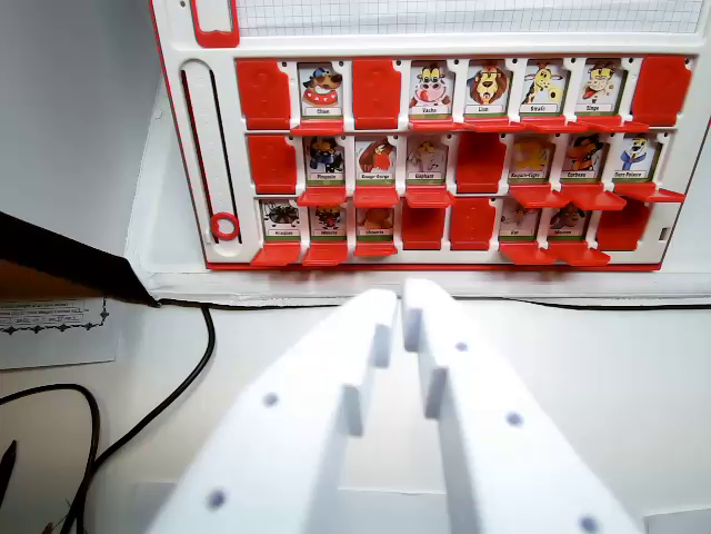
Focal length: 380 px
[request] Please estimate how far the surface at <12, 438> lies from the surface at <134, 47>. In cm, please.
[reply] Straight-line distance, the surface at <12, 438> to the surface at <134, 47>: 29.7 cm.
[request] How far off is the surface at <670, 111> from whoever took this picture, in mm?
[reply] Looking through the camera, the surface at <670, 111> is about 220 mm away.
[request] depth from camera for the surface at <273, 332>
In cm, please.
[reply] The camera is separated from the surface at <273, 332> by 27.6 cm.
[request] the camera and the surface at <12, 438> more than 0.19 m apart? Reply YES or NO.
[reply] YES
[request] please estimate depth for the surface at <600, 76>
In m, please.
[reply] From the lens, the surface at <600, 76> is about 0.217 m away.
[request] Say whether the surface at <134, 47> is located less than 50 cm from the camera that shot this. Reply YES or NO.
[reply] YES
